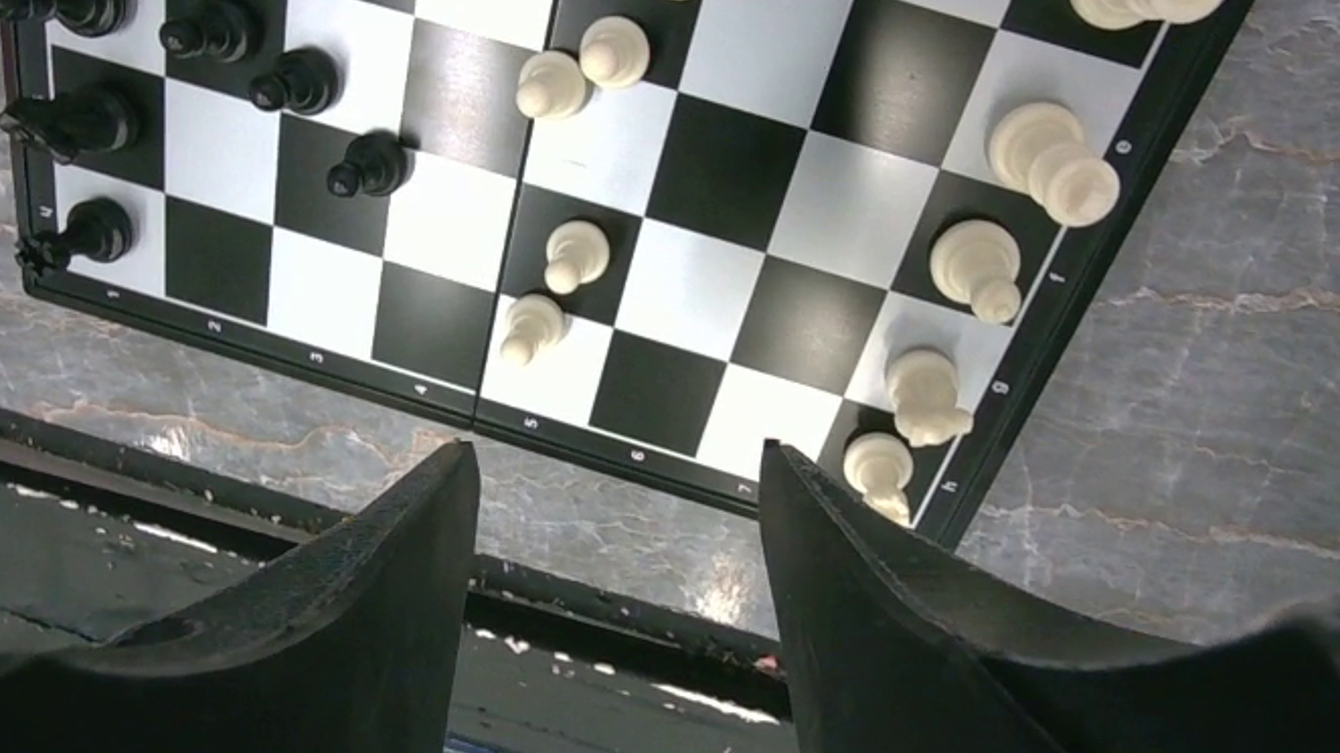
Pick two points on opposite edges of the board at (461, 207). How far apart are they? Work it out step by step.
Physical size ≈ 29.3 cm
Opposite edges: (21, 207), (1138, 207)
Apparent size = 1138 - 21 = 1117 px
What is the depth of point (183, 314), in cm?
25.2
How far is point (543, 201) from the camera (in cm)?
21.9
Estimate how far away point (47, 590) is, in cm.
33.2
